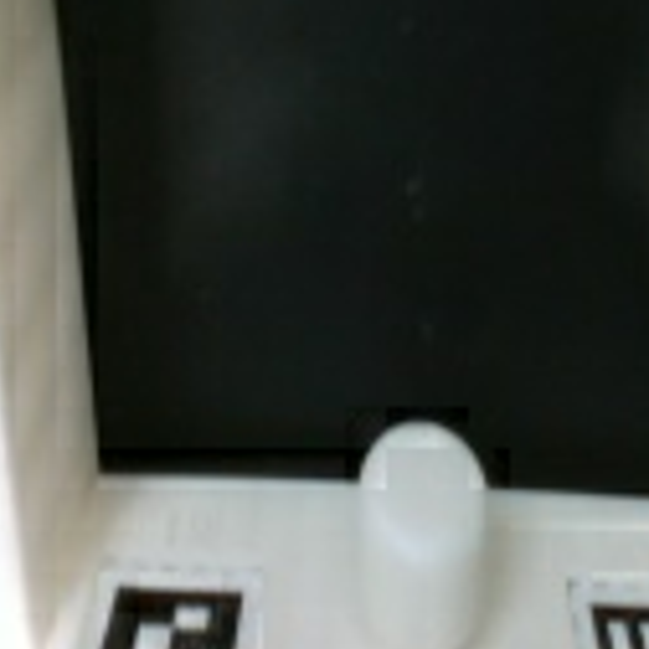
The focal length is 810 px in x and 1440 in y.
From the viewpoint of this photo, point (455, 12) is 125 mm away.
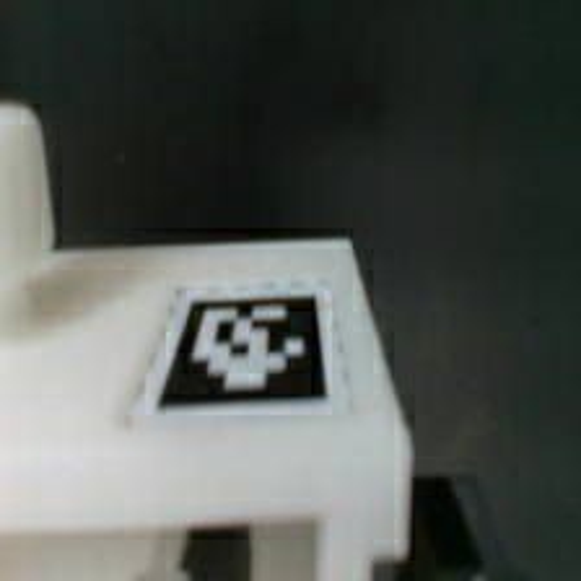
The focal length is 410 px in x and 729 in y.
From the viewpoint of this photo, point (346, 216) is 130 mm away.
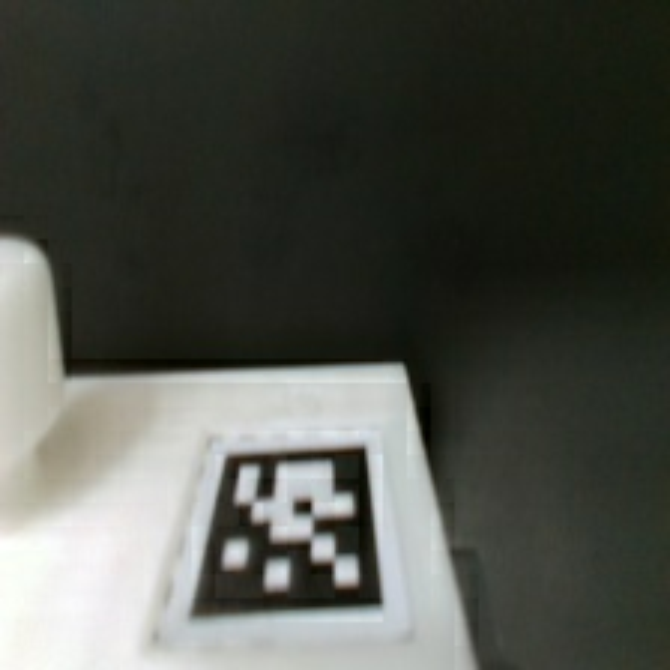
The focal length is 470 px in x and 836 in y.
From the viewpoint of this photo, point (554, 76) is 80 mm away.
